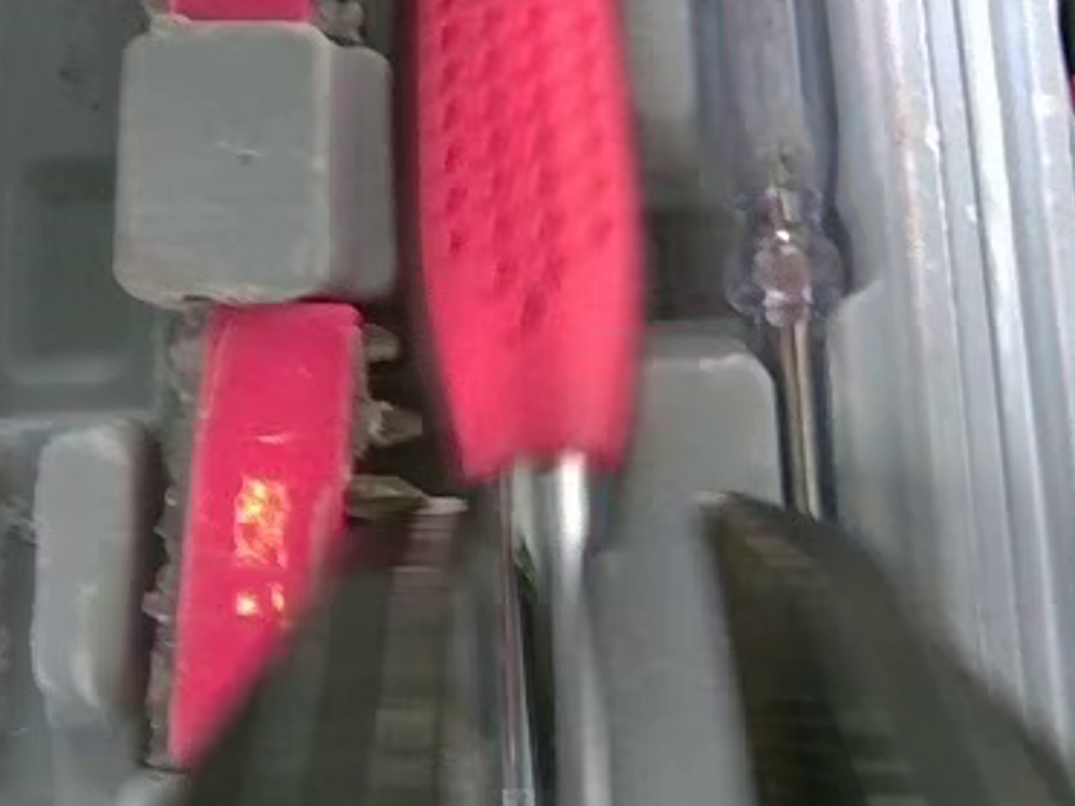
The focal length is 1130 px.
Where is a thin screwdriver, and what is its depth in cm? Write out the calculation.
Pixel: (773, 96)
Edge pixels: (729, 146), (833, 139)
Span in pixels = √((833 − 729)² + (146 − 139)²) = 104 px
Actual span ≈ 1.1 cm
Depth = focal length × actual span / span in pixels = 1130 × 1.1 / 104 = 12.0 cm
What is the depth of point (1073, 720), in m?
0.107
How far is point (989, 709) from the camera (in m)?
0.067
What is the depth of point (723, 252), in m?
0.121
